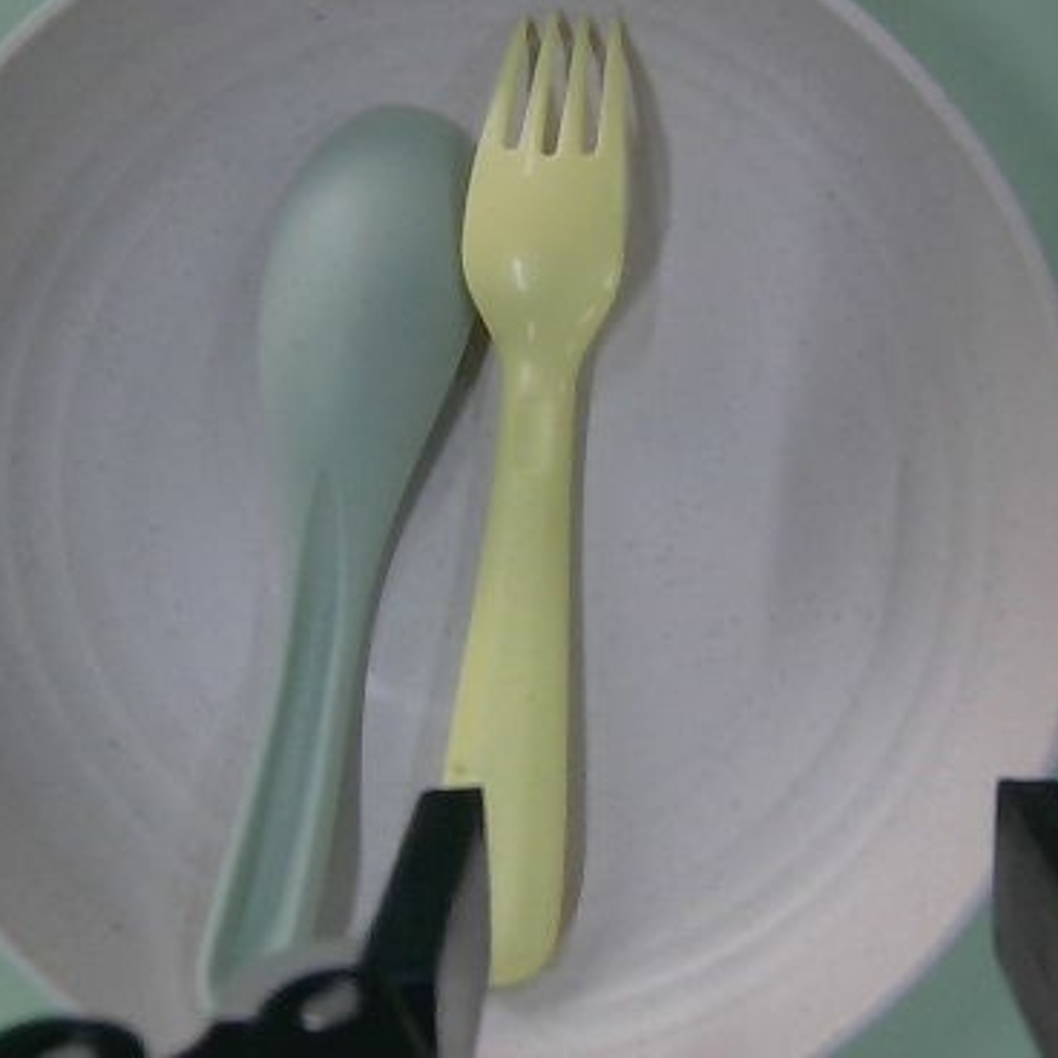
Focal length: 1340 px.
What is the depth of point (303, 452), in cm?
21.5
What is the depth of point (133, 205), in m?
0.22
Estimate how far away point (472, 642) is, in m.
0.22
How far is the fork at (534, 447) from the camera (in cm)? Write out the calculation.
Physical span: about 15.7 cm
Endpoints: (508, 985), (555, 14)
Span in the image = sqrt((555 - 508)^2 + (985 - 14)^2) = 972 px
Distance from the camera = focal length * physical span / span in the image = 1340 * 15.7 / 972 = 21.6 cm
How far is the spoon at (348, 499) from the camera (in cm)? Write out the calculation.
Physical span: about 13.9 cm
Endpoints: (310, 943), (383, 110)
Span in the image = sqrt((383 - 310)^2 + (943 - 110)^2) = 836 px
Distance from the camera = focal length * physical span / span in the image = 1340 * 13.9 / 836 = 22.3 cm
